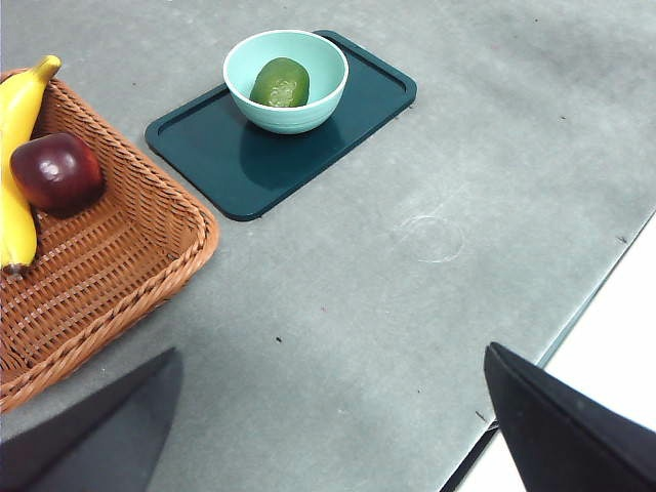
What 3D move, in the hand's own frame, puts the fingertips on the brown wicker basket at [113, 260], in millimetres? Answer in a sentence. Move 187 mm to the left, 77 mm down and 257 mm forward.
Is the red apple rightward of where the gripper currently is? No.
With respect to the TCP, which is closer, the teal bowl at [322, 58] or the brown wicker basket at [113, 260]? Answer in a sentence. Of the teal bowl and the brown wicker basket, the one closer to the gripper's fingertips is the brown wicker basket.
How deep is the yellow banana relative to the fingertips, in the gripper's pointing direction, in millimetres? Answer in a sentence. The forward distance from the fingertips along the tool axis to the yellow banana is 322 mm.
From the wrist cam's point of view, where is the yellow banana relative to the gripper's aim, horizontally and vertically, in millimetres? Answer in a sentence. Lining the jaws up with the yellow banana requires a translation of 274 mm to the left and 55 mm up.
